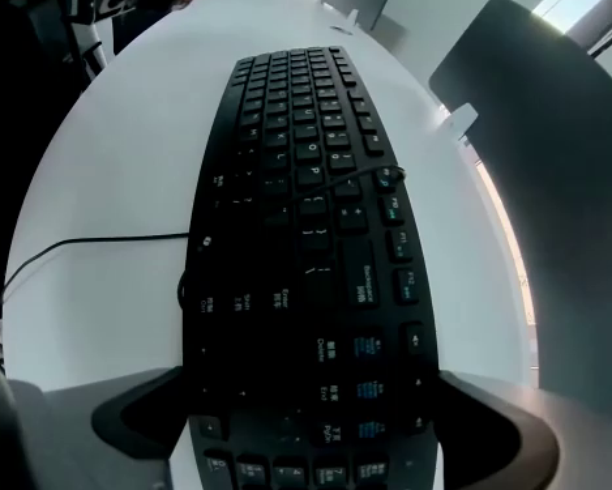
the spot at pixel (x=320, y=388) z-depth ... 7.8 centimetres
the keyboard located at (x=302, y=234) depth ... 10.9 centimetres
